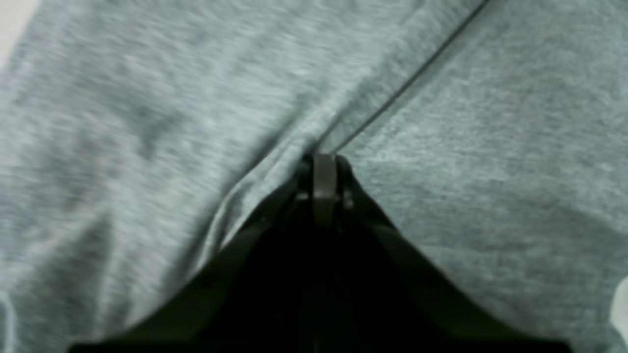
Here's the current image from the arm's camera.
Which is more close to camera, point column 252, row 229 or point column 175, row 313?
(A) point column 175, row 313
(B) point column 252, row 229
(A) point column 175, row 313
Guess how far point column 222, row 259 is from the lens.
(A) 0.237 m
(B) 0.067 m
(C) 0.446 m
(D) 0.126 m
(B) 0.067 m
Point column 252, row 229 is how far from point column 380, row 229?
(A) 0.080 m
(B) 0.008 m
(C) 0.018 m
(D) 0.037 m
(D) 0.037 m
Between point column 217, row 268 and point column 276, row 218, how far is it?
(A) 0.035 m
(B) 0.025 m
(B) 0.025 m
How far from the camera would you say point column 203, row 285 is?
(A) 0.059 m
(B) 0.130 m
(A) 0.059 m
what depth is point column 380, row 229 at
(A) 0.024 m
(B) 0.043 m
(C) 0.077 m
(C) 0.077 m
